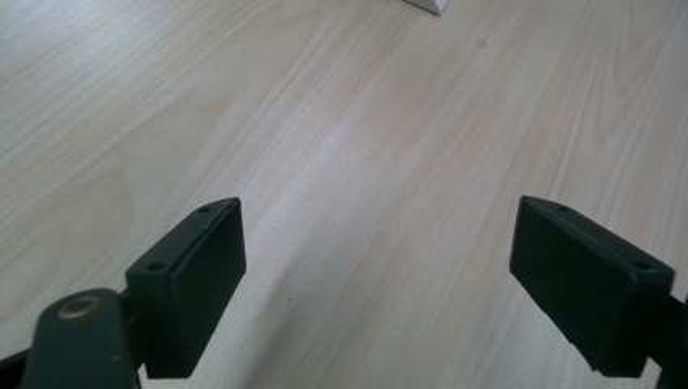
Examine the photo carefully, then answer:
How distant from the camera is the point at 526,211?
91mm

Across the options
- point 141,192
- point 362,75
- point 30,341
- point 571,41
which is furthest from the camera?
point 571,41

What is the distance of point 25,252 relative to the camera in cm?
13.4

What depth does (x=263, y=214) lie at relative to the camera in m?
0.149

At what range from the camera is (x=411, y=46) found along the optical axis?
0.637ft

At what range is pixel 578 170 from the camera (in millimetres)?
174

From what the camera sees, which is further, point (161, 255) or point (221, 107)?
point (221, 107)

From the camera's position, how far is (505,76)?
0.193 meters

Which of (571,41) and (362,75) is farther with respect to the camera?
(571,41)

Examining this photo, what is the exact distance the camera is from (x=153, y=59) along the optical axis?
17.4 cm

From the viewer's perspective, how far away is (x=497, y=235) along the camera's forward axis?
0.156 metres

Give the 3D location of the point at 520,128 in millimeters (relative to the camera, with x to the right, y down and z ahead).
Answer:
(90, -34, 180)

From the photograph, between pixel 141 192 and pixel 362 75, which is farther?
pixel 362 75

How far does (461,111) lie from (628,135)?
92mm

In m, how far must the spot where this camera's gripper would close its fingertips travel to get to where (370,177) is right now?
0.050

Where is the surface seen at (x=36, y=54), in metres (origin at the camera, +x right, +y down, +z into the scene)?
(-0.148, -0.068, 0.168)

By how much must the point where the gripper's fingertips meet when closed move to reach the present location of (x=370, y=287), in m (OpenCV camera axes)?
(0.001, 0.030, 0.029)

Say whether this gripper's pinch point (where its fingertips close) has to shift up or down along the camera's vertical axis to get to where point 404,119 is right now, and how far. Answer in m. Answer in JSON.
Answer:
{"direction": "up", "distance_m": 0.045}

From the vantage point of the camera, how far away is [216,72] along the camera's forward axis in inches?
6.88

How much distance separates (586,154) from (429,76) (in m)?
0.089

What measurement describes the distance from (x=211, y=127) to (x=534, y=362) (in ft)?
0.555

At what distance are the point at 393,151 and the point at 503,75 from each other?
0.083m

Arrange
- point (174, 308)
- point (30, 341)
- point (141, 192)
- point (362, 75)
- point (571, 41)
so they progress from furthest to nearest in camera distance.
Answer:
1. point (571, 41)
2. point (362, 75)
3. point (141, 192)
4. point (30, 341)
5. point (174, 308)

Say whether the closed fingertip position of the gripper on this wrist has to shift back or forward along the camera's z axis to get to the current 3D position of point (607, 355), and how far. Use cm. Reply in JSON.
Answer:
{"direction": "back", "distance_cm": 4.7}

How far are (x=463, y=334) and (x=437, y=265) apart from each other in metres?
0.029

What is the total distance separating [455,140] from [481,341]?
0.092 meters

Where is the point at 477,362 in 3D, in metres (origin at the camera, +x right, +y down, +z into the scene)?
(0.052, 0.065, 0.135)
